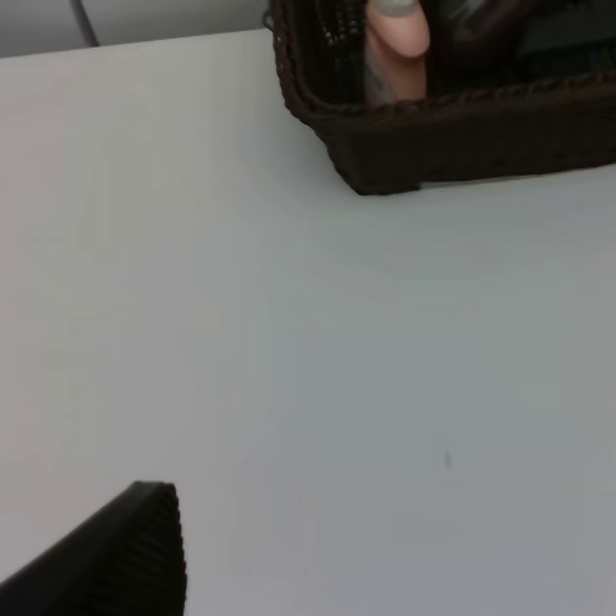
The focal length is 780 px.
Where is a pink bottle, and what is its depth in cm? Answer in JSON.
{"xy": [398, 39], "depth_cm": 48.5}
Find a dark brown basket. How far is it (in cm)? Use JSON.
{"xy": [585, 121], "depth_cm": 50.1}
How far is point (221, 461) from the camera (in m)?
0.463
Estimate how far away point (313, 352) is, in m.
0.500
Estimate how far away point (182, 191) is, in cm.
57.1
